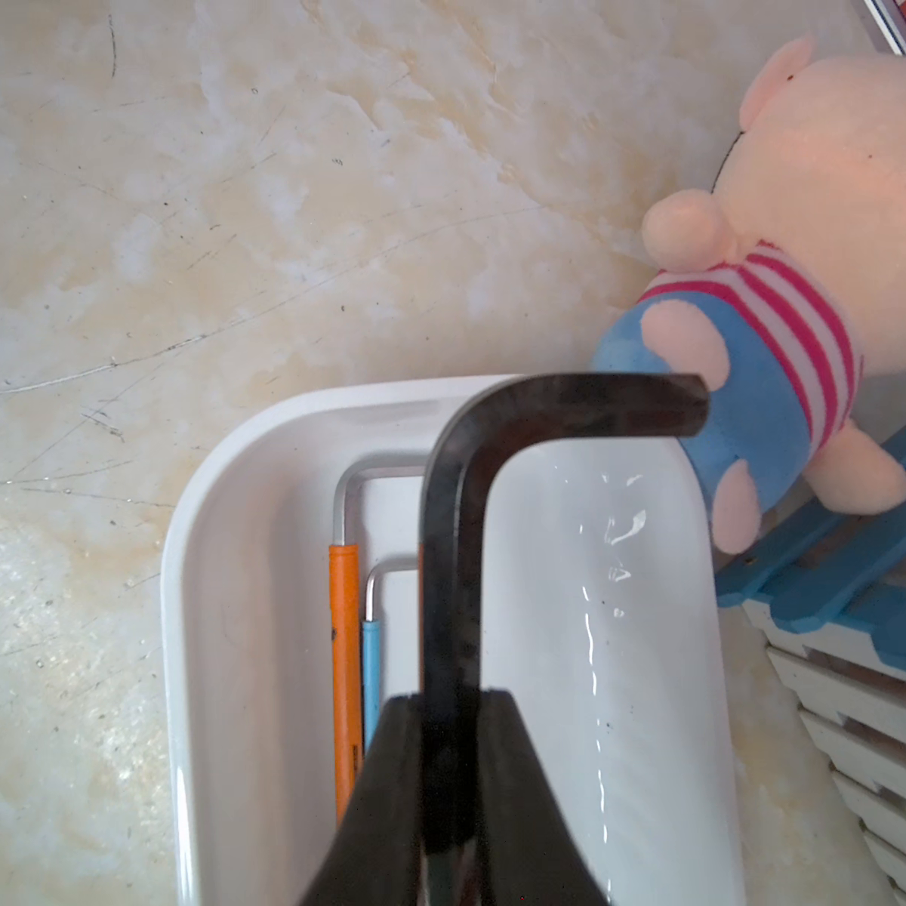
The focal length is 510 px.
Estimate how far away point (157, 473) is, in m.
0.197
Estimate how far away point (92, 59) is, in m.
0.203
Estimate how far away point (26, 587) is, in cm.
18.6
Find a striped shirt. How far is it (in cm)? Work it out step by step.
Pixel: (784, 306)
Opposite edges: (705, 271), (853, 400)
Size in the image = √((853 - 705)² + (400 - 271)²) = 196 px
True size ≈ 6.7 cm
Depth = focal length × true size / size in the image = 510 × 6.7 / 196 = 17.4 cm
